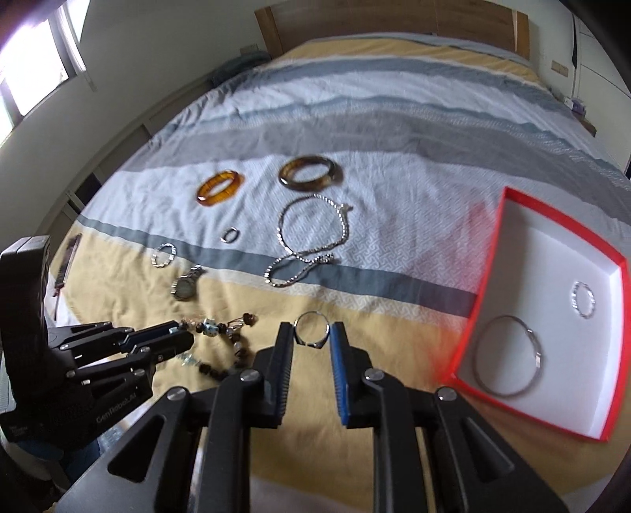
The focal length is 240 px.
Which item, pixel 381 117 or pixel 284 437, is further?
pixel 381 117

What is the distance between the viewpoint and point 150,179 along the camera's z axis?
44.3cm

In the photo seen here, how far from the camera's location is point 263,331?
0.644 ft

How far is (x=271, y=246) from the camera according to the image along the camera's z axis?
0.248m

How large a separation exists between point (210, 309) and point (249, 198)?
0.506 feet

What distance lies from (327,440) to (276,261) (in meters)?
0.166

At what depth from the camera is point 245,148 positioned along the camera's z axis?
406mm

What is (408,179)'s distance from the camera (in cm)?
25.9

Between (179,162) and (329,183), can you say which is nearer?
(329,183)

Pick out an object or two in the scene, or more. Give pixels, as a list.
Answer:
- small bracelet (583,299)
- thin bangle (509,355)
- silver ring (312,332)

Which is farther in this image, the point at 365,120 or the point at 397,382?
the point at 365,120

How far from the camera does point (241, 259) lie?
0.820 feet

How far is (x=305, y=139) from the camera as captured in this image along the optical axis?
36.6 cm

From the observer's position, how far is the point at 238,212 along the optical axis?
29.2 cm

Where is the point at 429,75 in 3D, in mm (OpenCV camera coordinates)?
(374, -608, 525)

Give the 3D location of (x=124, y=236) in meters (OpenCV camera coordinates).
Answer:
(-0.336, -0.052, 0.336)

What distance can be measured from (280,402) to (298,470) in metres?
0.119

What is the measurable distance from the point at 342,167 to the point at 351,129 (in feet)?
0.377
